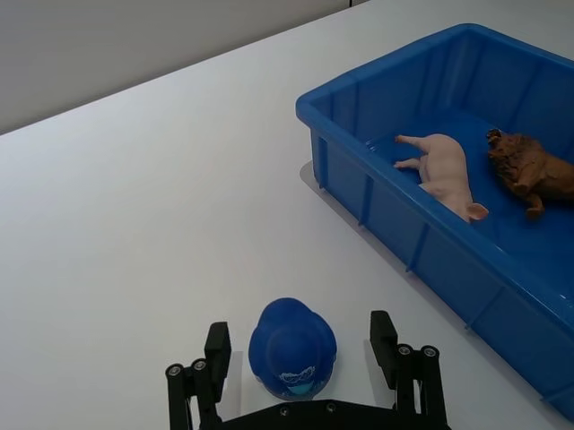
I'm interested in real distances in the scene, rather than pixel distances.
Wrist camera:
> Tell me how far it is between point 84,218 and point 401,197. A rough figure will do.
0.24 metres
> Which is farther from the spot the photo was taken from, point 56,360 or point 403,124?
Point 403,124
> How far back from the lens is point 84,218? A rough figure will do.
0.28 metres
